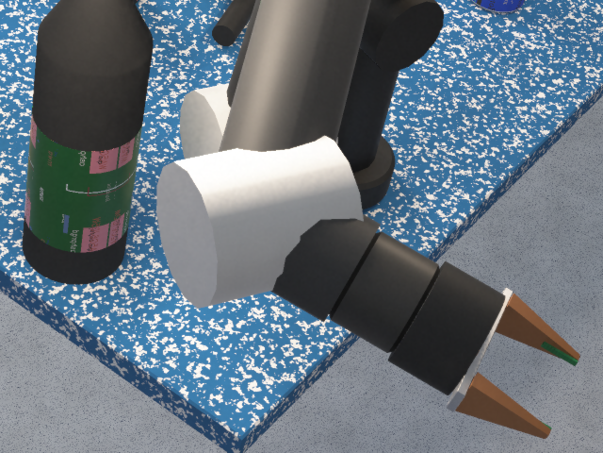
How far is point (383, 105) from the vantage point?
1.45m

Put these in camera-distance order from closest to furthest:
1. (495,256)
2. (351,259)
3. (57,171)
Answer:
(351,259)
(57,171)
(495,256)

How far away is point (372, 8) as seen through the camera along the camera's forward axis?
4.472ft

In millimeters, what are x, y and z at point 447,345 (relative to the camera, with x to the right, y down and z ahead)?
(91, 74, 1028)

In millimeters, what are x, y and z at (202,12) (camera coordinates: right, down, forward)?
(-101, -217, 1677)

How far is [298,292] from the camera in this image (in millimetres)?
1044

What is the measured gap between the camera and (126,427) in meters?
2.26

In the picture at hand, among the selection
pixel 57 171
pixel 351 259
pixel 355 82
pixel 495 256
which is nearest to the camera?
pixel 351 259

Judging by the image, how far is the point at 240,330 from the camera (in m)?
1.39

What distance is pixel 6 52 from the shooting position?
1.58 metres

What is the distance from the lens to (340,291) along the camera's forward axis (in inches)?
40.66

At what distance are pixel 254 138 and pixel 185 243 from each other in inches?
3.16

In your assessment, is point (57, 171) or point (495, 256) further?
point (495, 256)

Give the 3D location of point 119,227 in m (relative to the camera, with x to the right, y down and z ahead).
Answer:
(-0.151, 0.001, 1.371)

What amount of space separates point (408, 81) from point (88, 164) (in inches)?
18.28

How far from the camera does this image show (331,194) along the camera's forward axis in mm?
1041

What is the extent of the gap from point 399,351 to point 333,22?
0.743 feet

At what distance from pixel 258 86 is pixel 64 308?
377 millimetres

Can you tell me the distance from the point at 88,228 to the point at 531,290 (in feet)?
4.41

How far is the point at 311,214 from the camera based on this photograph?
1.03 m

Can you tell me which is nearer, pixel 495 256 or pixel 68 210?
pixel 68 210

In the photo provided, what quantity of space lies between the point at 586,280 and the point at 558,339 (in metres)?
1.55

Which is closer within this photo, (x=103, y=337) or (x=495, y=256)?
(x=103, y=337)
